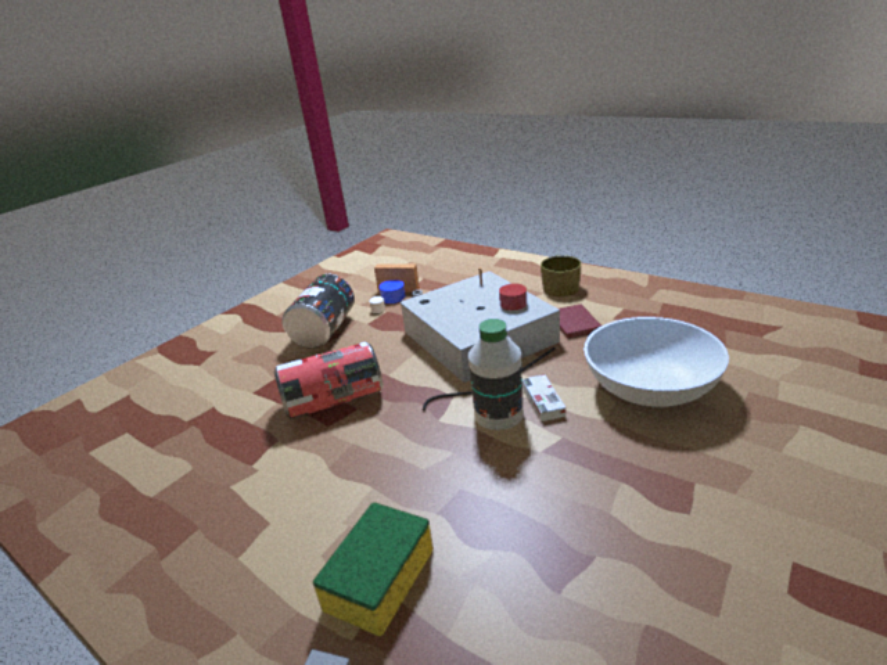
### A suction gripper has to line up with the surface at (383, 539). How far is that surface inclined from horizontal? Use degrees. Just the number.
0

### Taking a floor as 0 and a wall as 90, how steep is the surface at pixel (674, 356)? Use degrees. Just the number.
39

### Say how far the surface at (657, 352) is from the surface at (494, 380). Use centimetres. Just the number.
24.4

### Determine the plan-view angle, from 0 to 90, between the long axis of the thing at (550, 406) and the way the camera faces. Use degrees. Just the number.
8

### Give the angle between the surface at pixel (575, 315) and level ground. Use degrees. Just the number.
0

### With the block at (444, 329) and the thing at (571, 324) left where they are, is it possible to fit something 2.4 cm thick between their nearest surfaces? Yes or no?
No.

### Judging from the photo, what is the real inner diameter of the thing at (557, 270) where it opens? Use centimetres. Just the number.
6.0

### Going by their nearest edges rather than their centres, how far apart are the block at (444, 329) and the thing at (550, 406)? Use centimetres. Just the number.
5.5

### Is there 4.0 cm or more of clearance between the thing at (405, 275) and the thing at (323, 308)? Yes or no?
Yes.

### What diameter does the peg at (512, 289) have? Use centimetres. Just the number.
3.9

